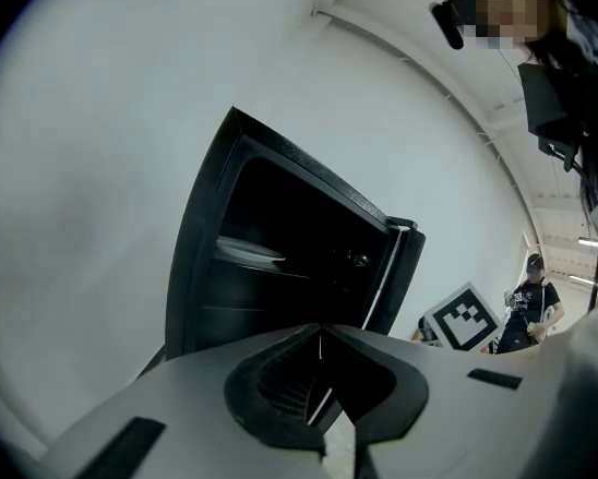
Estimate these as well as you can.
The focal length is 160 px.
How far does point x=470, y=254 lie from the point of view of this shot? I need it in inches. 44.0 in
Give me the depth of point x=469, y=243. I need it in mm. 1096 mm
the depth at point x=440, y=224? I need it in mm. 978 mm
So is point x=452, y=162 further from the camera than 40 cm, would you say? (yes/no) Yes
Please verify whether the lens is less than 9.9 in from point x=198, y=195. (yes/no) Yes
